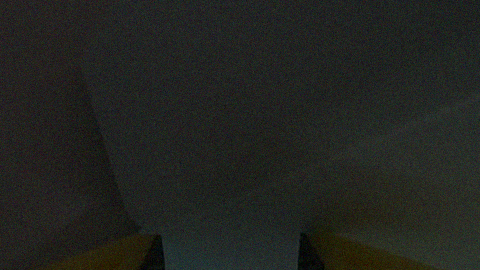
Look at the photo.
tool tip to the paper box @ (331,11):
5.4 cm
